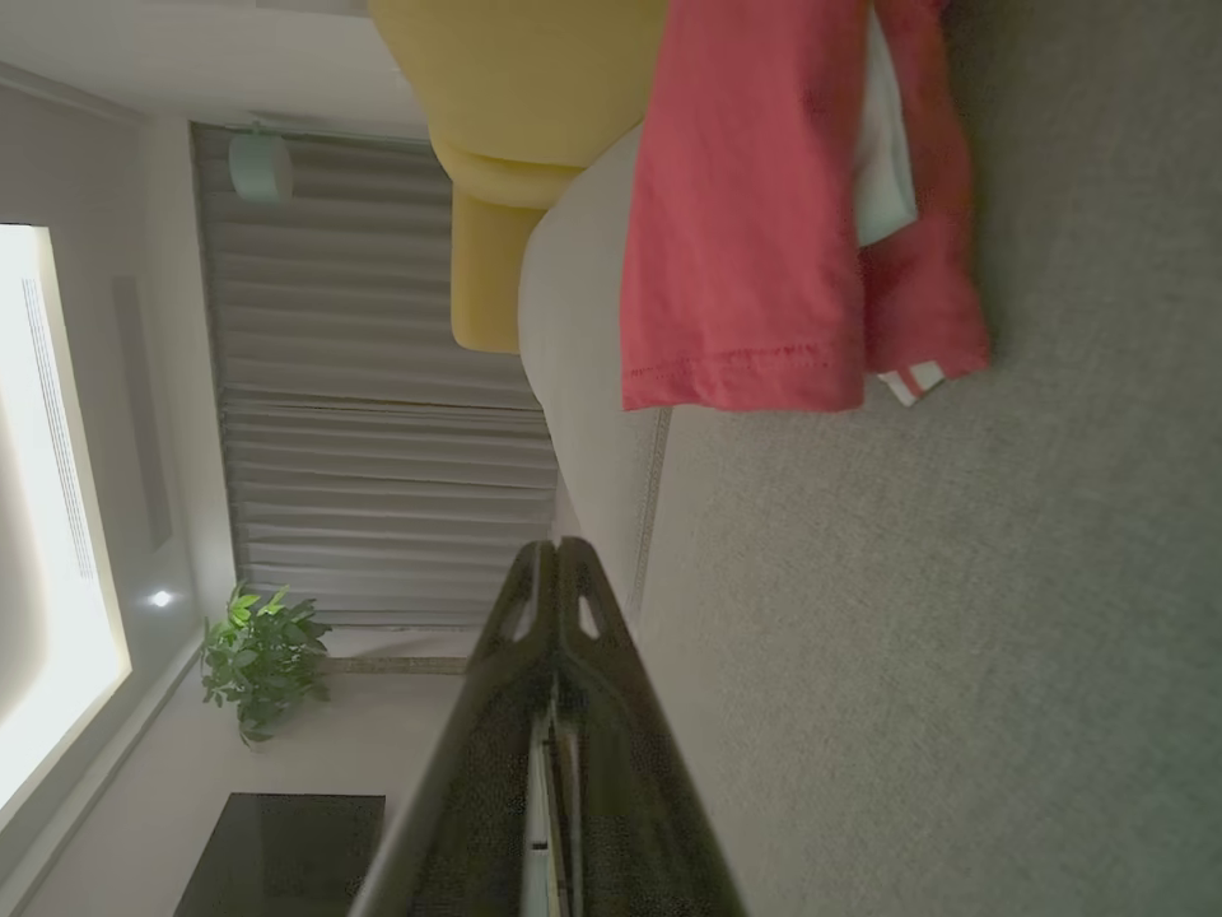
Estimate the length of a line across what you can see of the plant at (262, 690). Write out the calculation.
True size ≈ 74.0 cm
Edge pixels: (261, 741), (266, 603)
Apparent size = √((266 − 261)² + (741 − 603)²) = 138 px
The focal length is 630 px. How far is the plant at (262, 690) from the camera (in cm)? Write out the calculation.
Distance = focal length × true size / apparent size = 630 × 74.0 / 138 = 337.8 cm
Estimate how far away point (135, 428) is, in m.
3.378
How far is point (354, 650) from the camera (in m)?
4.026
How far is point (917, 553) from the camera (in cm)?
16.4
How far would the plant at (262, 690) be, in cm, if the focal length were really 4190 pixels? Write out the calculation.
Distance = focal length × true size / apparent size = 4190 × 74.0 / 138 = 2246.8 cm
